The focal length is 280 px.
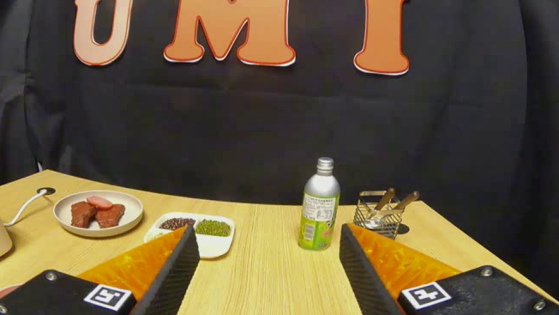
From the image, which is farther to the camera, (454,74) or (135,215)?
(454,74)

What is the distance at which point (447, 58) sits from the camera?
0.641m

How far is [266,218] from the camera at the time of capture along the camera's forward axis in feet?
1.978

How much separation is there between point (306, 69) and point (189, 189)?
52.8cm

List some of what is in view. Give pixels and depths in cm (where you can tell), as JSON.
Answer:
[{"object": "desk", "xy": [264, 283], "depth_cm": 39.2}, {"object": "green-labelled bottle", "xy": [319, 204], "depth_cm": 44.9}, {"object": "wire basket", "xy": [381, 215]}, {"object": "round plate", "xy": [98, 212], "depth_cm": 49.3}, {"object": "white divided dish", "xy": [200, 233]}]

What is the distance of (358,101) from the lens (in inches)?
27.53

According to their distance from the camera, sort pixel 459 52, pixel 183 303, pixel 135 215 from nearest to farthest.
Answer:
pixel 183 303
pixel 135 215
pixel 459 52

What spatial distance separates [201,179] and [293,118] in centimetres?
34.1

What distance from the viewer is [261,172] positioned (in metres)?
0.781

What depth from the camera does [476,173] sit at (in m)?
0.720

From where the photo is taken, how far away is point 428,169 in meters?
0.736

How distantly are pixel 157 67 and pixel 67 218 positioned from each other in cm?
54.1

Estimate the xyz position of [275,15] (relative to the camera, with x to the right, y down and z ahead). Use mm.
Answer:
(-8, -422, 650)

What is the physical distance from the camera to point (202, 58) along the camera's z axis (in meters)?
0.706

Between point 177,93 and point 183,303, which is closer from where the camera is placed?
point 183,303

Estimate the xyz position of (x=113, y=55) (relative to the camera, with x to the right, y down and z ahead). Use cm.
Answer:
(-53.7, -35.4, 73.3)

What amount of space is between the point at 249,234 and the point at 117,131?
1.978 ft

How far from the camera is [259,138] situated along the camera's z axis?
75.3 cm
